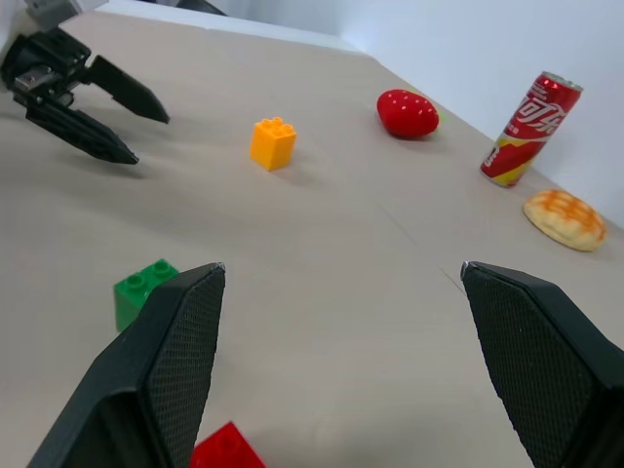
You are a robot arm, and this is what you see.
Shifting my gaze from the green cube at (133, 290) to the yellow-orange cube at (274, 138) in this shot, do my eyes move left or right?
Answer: Right.
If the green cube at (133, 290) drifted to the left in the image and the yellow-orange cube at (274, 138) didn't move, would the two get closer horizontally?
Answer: No.
